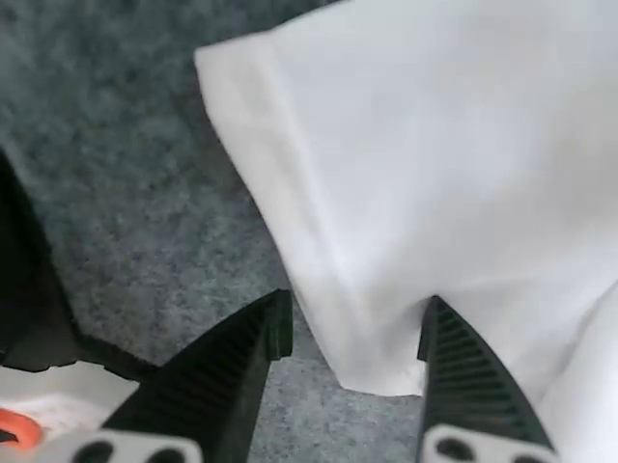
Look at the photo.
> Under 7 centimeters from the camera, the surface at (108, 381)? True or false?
False
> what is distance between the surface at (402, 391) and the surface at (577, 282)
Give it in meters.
0.066 meters
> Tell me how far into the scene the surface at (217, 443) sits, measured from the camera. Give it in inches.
3.1 inches
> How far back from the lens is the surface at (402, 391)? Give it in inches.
5.8 inches
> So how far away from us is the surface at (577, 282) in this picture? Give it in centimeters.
11.0 centimeters
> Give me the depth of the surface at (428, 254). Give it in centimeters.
11.1 centimeters
